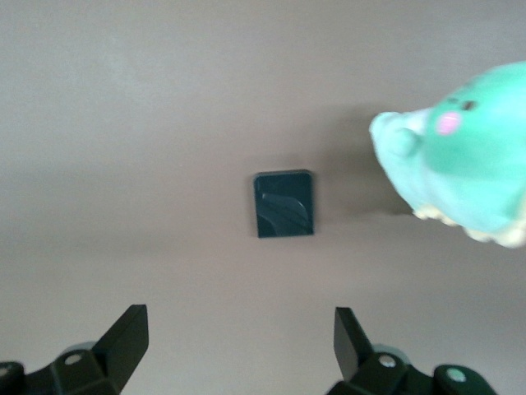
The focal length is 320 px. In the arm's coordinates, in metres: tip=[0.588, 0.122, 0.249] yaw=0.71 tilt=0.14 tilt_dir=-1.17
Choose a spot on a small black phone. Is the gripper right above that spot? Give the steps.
Small black phone: at (283, 203)
Going straight down, the gripper lands at: (262, 198)
Error right in the image ≈ 0.027 m
Error up in the image ≈ -0.007 m
Image right, in the arm's axes = (cos(yaw), sin(yaw)) = (cos(0.71), sin(0.71)) = (0.758, 0.652)
Image up, in the arm's axes = (-sin(yaw), cos(yaw)) = (-0.652, 0.758)
Move = error right × image right + error up × image up = 0.027 × (0.758, 0.652) + (-0.007) × (-0.652, 0.758) = (0.025, 0.012) m
Goal = tip + move = (0.588, 0.122) + (0.025, 0.012) = (0.613, 0.134) m
Distance to move = √(0.025² + 0.012²) = 0.028 m
Lined up (within 0.02 m)? 0.028 ≥ 0.02, so no
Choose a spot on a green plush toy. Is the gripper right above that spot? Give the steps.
Green plush toy: at (460, 164)
Going straight down, the gripper lands at: (262, 198)
Error right in the image ≈ 0.150 m
Error up in the image ≈ 0.064 m
Image right, in the arm's axes = (cos(yaw), sin(yaw)) = (cos(0.71), sin(0.71)) = (0.758, 0.652)
Image up, in the arm's axes = (-sin(yaw), cos(yaw)) = (-0.652, 0.758)
Move = error right × image right + error up × image up = 0.150 × (0.758, 0.652) + 0.064 × (-0.652, 0.758) = (0.072, 0.146) m
Goal = tip + move = (0.588, 0.122) + (0.072, 0.146) = (0.660, 0.268) m
Distance to move = √(0.072² + 0.146²) = 0.163 m
Lined up (within 0.02 m)? 0.163 ≥ 0.02, so no
